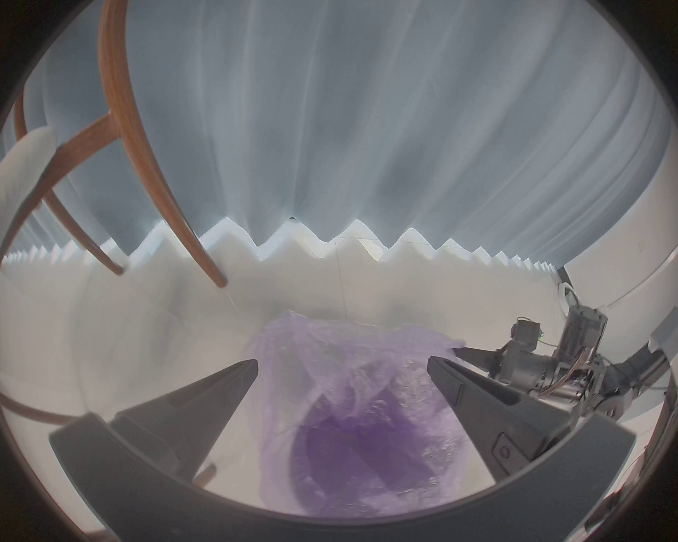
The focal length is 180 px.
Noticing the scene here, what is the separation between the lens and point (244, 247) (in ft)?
1.543

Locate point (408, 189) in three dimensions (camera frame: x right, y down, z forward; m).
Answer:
(0.169, -0.201, 0.407)

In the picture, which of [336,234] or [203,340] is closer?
[203,340]

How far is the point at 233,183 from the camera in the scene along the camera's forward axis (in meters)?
0.326

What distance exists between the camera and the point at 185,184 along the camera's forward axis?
1.005 feet

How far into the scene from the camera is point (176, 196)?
0.305m

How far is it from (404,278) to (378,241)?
0.151m

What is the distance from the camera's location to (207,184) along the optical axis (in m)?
0.343

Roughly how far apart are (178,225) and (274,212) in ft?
0.783

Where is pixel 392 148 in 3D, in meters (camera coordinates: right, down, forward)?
(0.117, -0.272, 0.347)

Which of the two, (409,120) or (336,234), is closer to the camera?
(409,120)

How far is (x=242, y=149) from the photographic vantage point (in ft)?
0.781

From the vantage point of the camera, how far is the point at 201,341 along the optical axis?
1.074 feet

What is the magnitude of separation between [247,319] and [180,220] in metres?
0.256

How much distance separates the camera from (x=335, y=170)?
1.084ft

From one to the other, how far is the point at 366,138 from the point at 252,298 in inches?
16.14

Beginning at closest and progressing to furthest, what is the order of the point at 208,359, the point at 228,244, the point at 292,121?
the point at 292,121
the point at 208,359
the point at 228,244

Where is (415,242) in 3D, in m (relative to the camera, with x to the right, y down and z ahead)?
(0.289, -0.110, 0.662)

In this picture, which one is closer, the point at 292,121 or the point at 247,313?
the point at 292,121

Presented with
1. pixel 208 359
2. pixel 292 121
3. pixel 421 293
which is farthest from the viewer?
pixel 421 293

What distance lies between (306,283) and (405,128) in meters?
0.427

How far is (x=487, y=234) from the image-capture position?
0.594m

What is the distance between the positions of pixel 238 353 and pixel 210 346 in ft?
0.215
